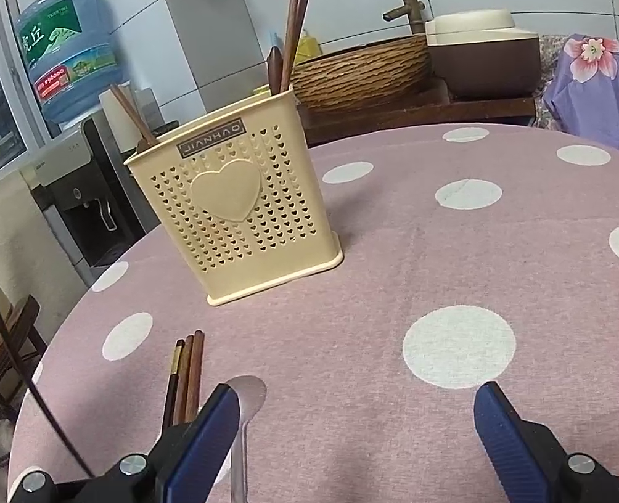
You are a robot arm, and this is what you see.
Tell which is farther away: point (170, 350) or point (163, 132). Tell me briefly.
Of point (170, 350) and point (163, 132), the one sitting further away is point (163, 132).
If I'm looking through this camera, how far away is point (432, 370)? Roughly is fine. Tell me briefly.
Seen from the camera, point (432, 370) lies at a depth of 206 millimetres.
Point (163, 132) to point (68, 72), how far? Roughly is fine. Tell me briefly.
As the crow flies, point (163, 132) to point (68, 72) is 337 millimetres.
What distance is point (68, 72) from the camera at? Roughly is fine. Tell me briefly.
The camera sees point (68, 72) at a depth of 763 millimetres.
